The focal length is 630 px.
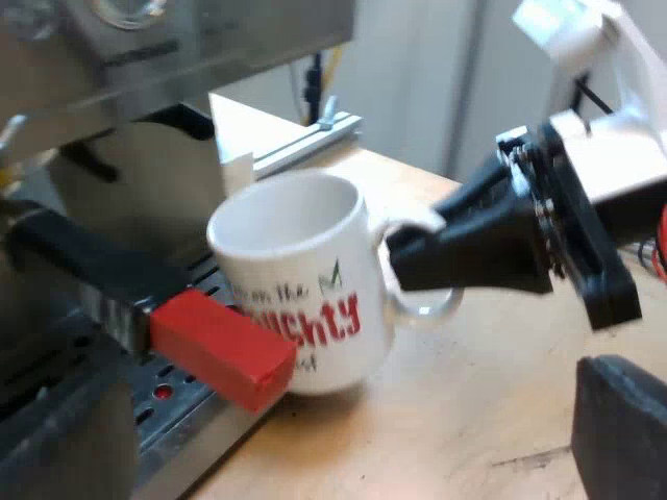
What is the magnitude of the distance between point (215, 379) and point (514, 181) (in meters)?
0.176

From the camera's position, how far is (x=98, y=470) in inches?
4.17

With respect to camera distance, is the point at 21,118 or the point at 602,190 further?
the point at 602,190

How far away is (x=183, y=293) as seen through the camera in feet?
0.695

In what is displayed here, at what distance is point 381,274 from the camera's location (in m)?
0.338

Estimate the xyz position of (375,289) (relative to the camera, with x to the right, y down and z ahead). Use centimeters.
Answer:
(1.7, 1.2, 32.6)

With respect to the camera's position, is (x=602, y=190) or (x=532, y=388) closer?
(x=602, y=190)

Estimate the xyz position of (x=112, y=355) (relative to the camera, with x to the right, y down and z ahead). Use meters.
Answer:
(-0.137, 0.054, 0.380)

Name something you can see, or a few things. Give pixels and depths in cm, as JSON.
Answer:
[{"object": "dark holder handle", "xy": [83, 260], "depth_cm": 21.6}, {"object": "light wooden table", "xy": [468, 418], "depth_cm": 43.2}, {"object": "pale wall", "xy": [417, 73], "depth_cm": 154.2}, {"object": "aluminium rail", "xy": [313, 141], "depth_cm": 71.4}, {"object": "red block", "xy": [221, 349], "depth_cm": 19.2}]

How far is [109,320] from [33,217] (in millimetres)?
56

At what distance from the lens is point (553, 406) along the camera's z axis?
445mm

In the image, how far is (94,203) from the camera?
38.5 centimetres

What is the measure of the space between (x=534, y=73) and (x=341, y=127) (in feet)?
2.651

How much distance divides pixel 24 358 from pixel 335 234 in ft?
0.701

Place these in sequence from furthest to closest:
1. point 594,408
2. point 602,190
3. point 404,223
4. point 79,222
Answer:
point 79,222, point 404,223, point 602,190, point 594,408

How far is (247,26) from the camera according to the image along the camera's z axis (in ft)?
0.937

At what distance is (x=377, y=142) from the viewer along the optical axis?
1698 mm

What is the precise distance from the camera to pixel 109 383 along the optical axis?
0.361 feet
